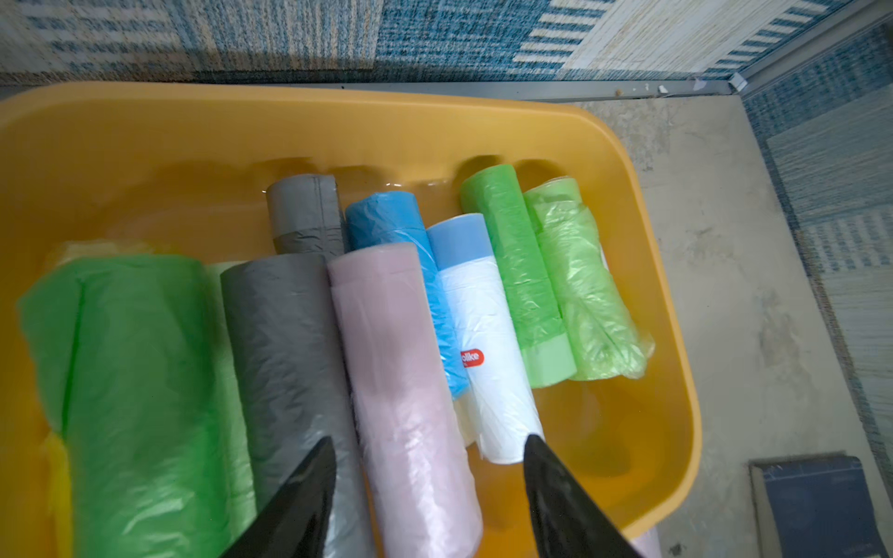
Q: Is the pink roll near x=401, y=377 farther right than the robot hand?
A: No
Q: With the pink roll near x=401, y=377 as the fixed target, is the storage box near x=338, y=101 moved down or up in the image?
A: Down
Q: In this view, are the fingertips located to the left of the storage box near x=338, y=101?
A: No
